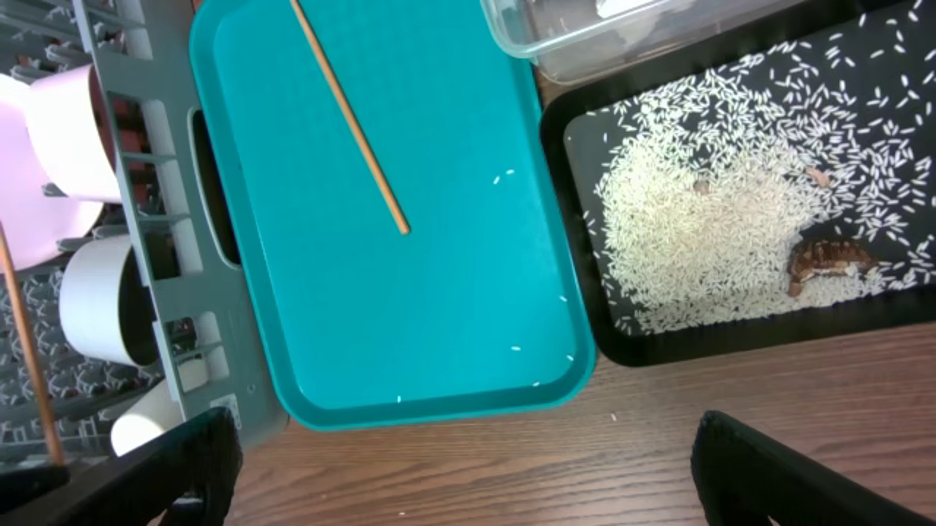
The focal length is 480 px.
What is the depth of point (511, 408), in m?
0.37
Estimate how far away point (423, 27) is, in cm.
37.1
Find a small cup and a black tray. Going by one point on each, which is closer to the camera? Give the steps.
Small cup: at (106, 306), depth ≈ 35.2 cm
Black tray: at (892, 309), depth ≈ 27.8 cm
Compare the depths: 27.8 < 35.2
Closer: black tray
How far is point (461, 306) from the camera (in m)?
0.39
